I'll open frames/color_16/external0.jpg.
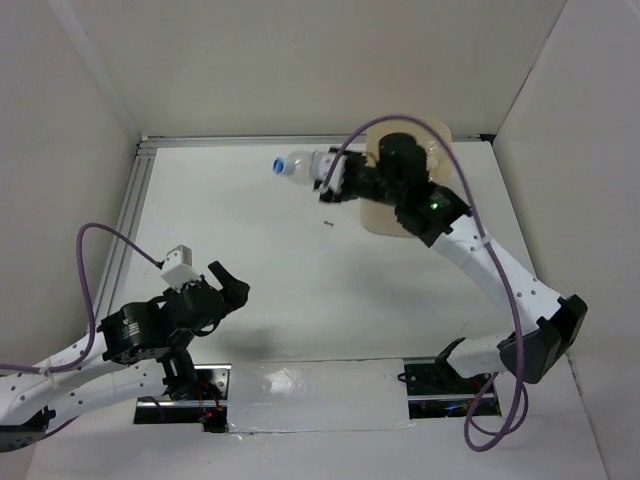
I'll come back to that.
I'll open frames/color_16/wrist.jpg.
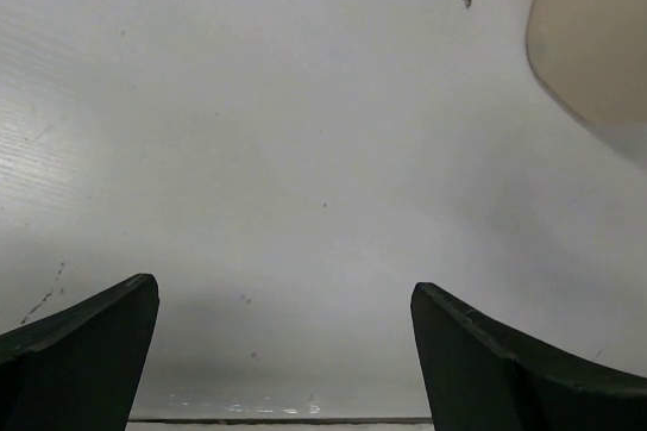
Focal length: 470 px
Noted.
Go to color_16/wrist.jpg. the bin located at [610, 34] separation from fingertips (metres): 0.42
